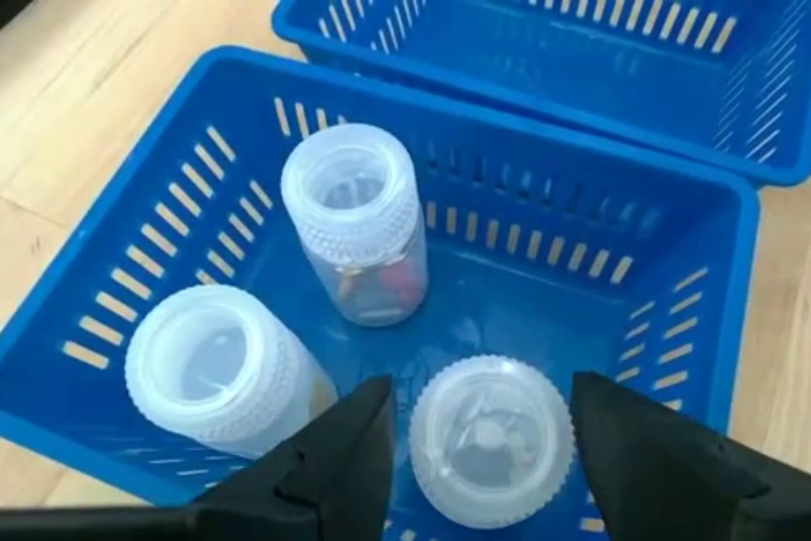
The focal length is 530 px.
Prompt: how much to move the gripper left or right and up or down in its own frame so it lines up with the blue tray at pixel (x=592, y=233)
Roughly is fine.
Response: right by 4 cm, then up by 2 cm

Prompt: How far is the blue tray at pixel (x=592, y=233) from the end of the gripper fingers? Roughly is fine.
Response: 7 cm

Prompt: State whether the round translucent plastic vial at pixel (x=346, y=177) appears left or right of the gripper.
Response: left

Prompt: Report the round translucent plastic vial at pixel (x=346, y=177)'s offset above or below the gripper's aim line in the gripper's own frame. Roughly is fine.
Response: up by 4 cm

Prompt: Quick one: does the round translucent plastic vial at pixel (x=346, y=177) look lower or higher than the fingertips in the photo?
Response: higher

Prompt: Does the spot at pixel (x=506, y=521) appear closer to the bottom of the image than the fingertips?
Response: yes

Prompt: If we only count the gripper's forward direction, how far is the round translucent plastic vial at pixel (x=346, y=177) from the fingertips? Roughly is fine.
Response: 3 cm

